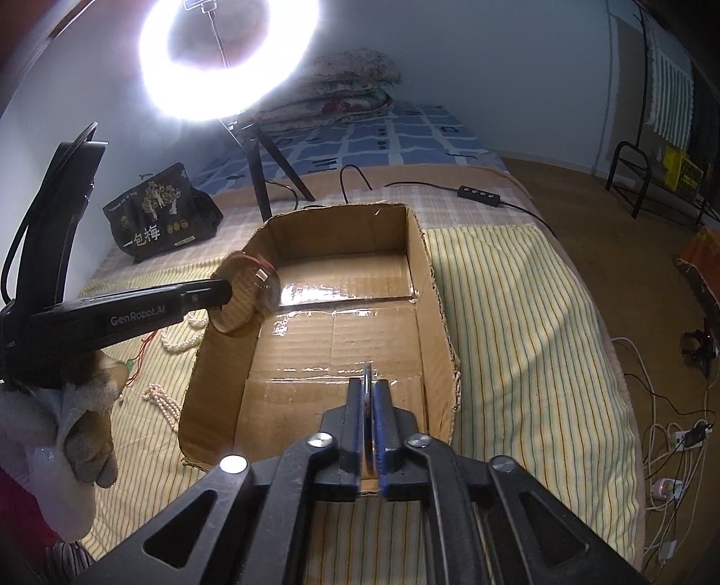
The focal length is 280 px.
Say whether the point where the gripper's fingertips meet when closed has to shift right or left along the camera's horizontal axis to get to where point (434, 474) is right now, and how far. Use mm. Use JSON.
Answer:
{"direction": "right", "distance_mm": 17}

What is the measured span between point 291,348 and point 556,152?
78.09 inches

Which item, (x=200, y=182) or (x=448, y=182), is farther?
(x=200, y=182)

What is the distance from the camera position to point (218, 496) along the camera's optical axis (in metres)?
0.049

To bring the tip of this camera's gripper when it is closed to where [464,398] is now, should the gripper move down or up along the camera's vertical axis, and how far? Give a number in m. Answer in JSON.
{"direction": "down", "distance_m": 0.032}

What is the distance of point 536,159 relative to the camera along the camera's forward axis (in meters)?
1.327

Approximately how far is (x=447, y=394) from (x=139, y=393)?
1.068ft

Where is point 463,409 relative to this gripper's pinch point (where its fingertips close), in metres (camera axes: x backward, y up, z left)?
(-0.067, -0.039, -0.077)

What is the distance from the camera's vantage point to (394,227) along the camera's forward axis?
0.964 feet

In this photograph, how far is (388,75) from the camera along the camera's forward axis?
744mm

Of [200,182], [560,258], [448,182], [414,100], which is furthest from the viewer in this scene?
[414,100]

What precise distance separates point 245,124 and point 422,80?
1.333 m

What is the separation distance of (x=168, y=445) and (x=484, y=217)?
18.84 inches

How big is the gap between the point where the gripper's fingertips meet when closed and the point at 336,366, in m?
0.105

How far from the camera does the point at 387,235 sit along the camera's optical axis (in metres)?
0.301

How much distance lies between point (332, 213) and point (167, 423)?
0.285 meters

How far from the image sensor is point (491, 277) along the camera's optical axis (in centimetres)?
27.3

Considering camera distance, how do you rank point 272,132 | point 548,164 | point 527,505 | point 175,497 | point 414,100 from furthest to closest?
point 548,164 > point 414,100 > point 272,132 > point 175,497 > point 527,505

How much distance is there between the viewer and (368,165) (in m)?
0.560

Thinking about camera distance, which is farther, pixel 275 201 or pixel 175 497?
pixel 275 201

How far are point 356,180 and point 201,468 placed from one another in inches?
19.47

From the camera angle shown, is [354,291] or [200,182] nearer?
[354,291]

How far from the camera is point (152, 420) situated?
0.215 metres

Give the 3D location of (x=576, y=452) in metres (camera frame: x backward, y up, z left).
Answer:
(-0.152, -0.112, -0.172)

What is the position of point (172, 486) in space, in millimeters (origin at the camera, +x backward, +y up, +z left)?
(-173, -161, 175)

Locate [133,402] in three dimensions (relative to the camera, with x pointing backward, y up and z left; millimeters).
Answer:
(-230, -106, 269)

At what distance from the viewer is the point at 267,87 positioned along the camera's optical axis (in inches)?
10.49
